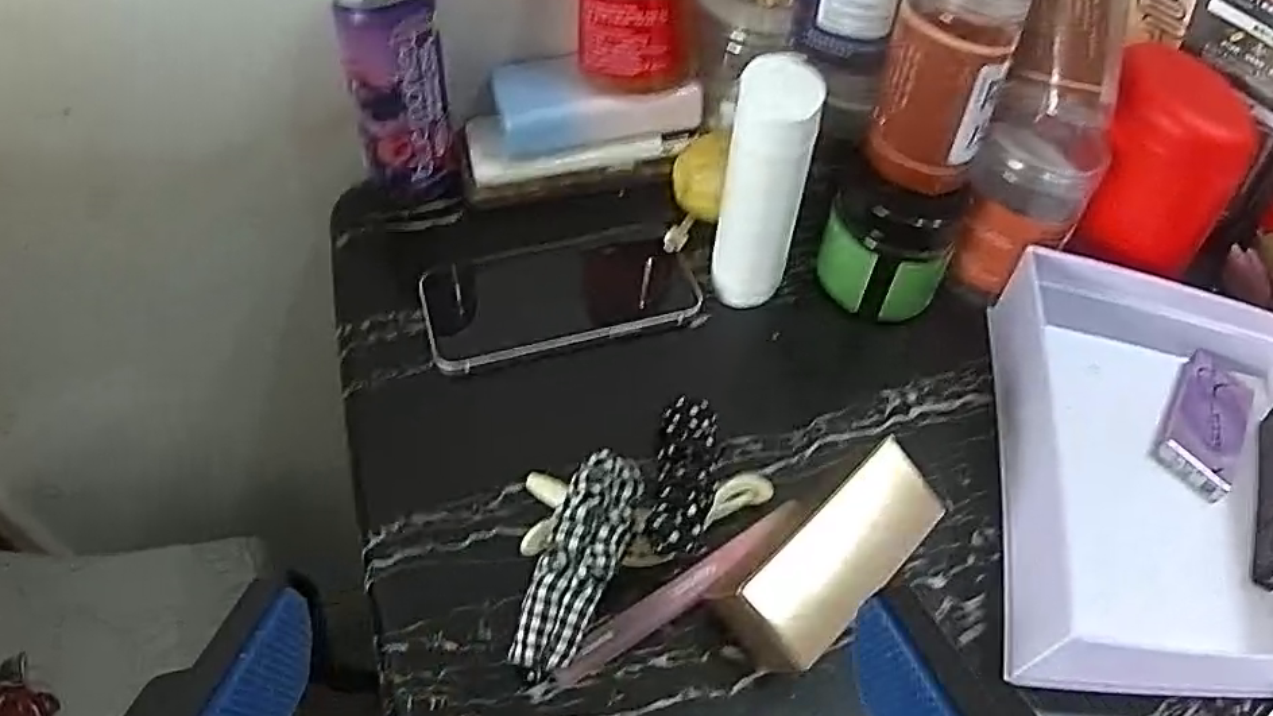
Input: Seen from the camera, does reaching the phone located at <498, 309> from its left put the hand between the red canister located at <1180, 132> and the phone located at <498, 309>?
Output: no
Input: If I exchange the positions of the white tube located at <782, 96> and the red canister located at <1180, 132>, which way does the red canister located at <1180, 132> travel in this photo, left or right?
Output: left
